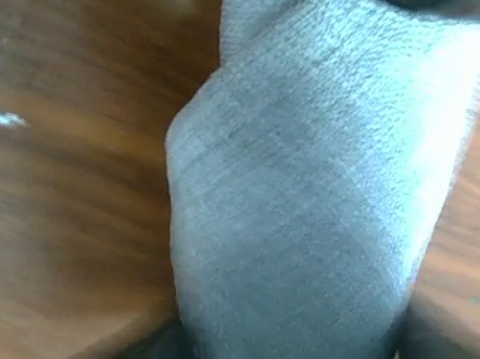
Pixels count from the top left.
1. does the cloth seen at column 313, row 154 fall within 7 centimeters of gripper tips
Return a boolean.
True
